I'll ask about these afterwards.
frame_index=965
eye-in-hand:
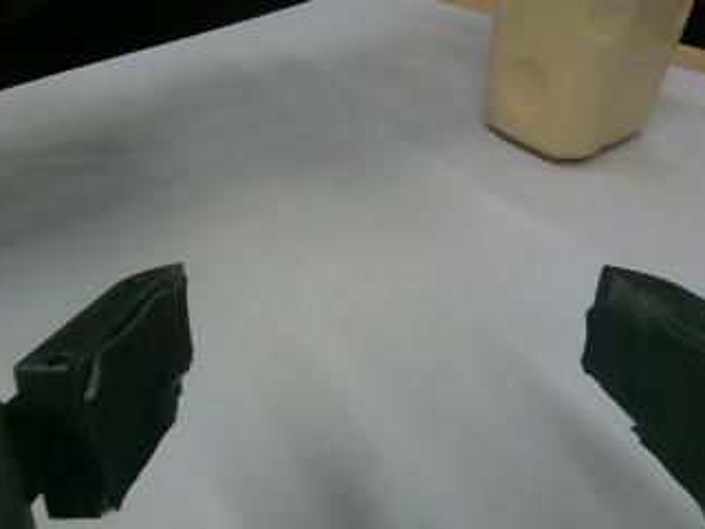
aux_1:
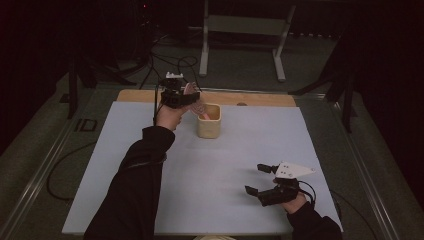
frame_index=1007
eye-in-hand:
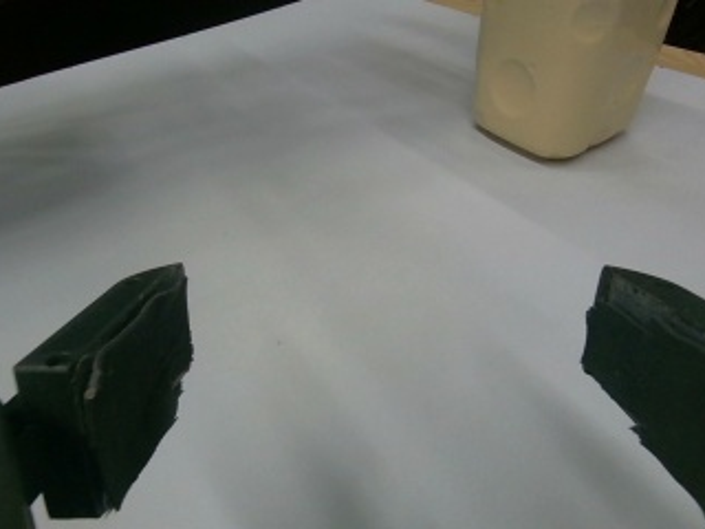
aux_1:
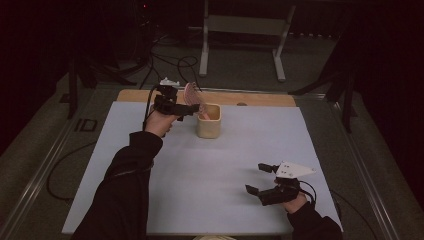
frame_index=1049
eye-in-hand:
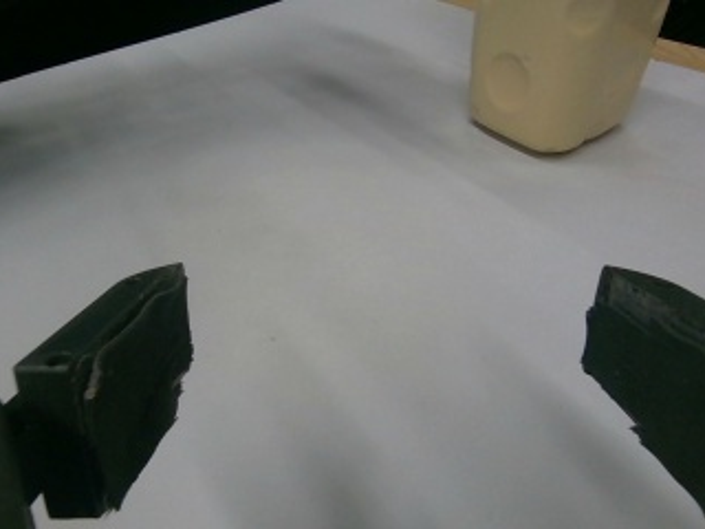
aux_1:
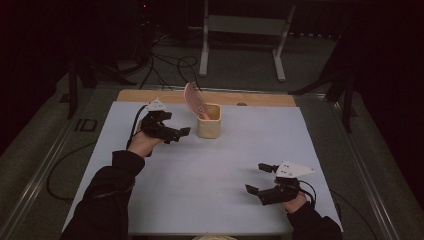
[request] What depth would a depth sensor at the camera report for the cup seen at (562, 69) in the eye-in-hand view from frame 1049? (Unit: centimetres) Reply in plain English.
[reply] The scene depth at the cup seen at (562, 69) in the eye-in-hand view from frame 1049 is 25.1 cm.
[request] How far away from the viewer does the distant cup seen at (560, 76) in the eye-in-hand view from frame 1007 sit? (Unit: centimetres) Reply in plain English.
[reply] Seen from the camera, the distant cup seen at (560, 76) in the eye-in-hand view from frame 1007 lies at a depth of 25.4 cm.
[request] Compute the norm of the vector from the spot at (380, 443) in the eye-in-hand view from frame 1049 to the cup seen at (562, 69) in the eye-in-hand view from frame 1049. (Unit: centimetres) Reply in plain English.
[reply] Straight-line distance, the spot at (380, 443) in the eye-in-hand view from frame 1049 to the cup seen at (562, 69) in the eye-in-hand view from frame 1049: 20.9 cm.
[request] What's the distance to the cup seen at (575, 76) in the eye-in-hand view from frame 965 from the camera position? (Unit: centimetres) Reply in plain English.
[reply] The picture puts the cup seen at (575, 76) in the eye-in-hand view from frame 965 at a depth of 25.1 cm.
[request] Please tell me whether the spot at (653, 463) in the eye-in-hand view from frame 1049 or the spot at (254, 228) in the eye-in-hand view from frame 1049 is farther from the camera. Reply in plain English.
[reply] Between the spot at (254, 228) in the eye-in-hand view from frame 1049 and the spot at (653, 463) in the eye-in-hand view from frame 1049, the one that lies farther from the camera is the spot at (254, 228) in the eye-in-hand view from frame 1049.
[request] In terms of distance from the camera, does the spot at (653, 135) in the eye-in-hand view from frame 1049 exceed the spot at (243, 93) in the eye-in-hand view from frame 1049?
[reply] No.
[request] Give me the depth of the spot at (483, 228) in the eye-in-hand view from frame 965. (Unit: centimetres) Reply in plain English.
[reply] Along the camera's viewing axis, the spot at (483, 228) in the eye-in-hand view from frame 965 is 25.8 cm out.
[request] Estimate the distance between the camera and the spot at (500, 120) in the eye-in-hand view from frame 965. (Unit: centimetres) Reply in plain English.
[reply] The distance between the camera and the spot at (500, 120) in the eye-in-hand view from frame 965 comes out to 30.7 cm.
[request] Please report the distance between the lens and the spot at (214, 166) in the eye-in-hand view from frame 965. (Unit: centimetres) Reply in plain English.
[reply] The scene depth at the spot at (214, 166) in the eye-in-hand view from frame 965 is 32.7 cm.
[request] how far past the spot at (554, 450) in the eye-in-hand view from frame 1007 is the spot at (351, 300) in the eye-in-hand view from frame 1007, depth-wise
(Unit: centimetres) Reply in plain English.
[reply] Relative to the spot at (554, 450) in the eye-in-hand view from frame 1007, the spot at (351, 300) in the eye-in-hand view from frame 1007 is further back by 5.9 cm.
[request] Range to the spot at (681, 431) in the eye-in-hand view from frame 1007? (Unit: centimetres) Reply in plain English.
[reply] The z-distance from the camera to the spot at (681, 431) in the eye-in-hand view from frame 1007 is 7.1 cm.
